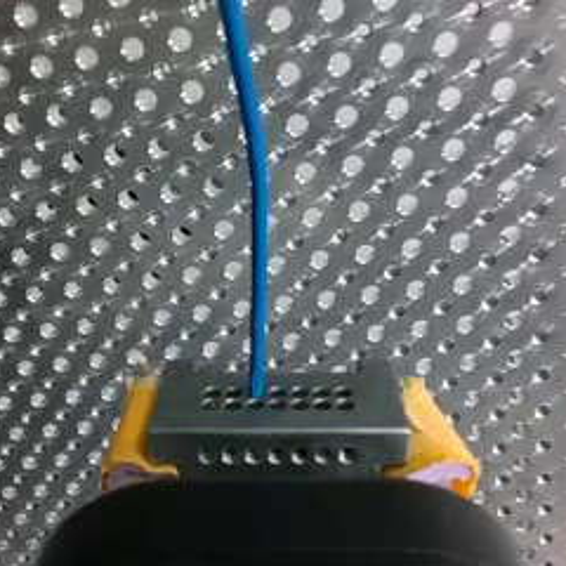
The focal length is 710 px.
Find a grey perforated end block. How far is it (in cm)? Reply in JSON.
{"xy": [326, 425], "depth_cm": 11.0}
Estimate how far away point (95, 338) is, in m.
0.35
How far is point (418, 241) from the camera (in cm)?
30.5
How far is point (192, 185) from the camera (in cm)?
30.7
